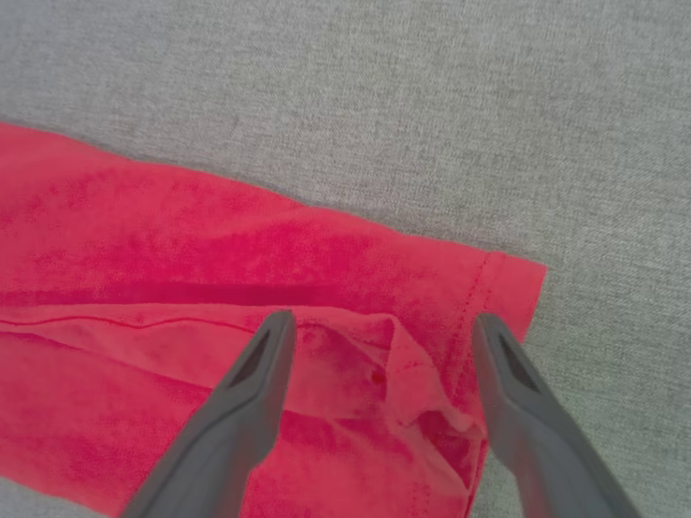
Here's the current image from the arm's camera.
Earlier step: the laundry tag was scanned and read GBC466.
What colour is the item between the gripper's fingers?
Red
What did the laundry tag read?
It read GBC466
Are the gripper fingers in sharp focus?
No
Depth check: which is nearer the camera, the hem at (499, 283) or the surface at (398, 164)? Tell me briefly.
It's the hem at (499, 283).
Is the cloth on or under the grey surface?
On
